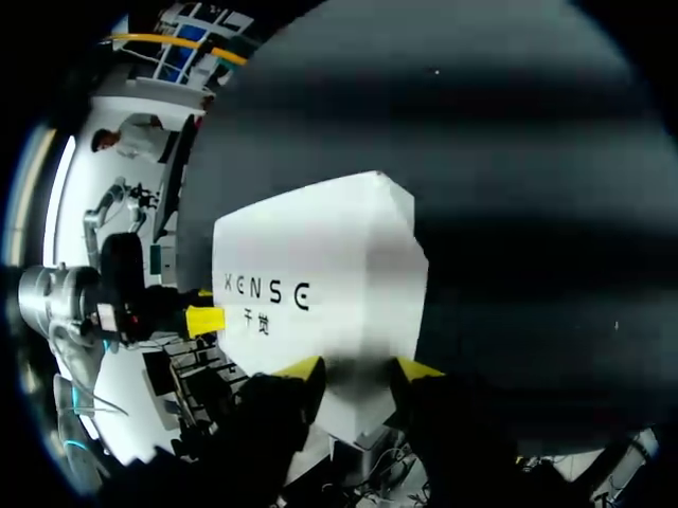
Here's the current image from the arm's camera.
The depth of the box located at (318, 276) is 10.8 centimeters.
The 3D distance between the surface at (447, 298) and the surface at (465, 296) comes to 1.1 centimeters.
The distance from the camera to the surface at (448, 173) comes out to 11.6 centimeters.
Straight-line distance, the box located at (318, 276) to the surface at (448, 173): 9.7 centimeters.
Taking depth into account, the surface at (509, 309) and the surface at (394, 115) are 15.0 centimeters apart.
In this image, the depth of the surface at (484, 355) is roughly 10.6 centimeters.
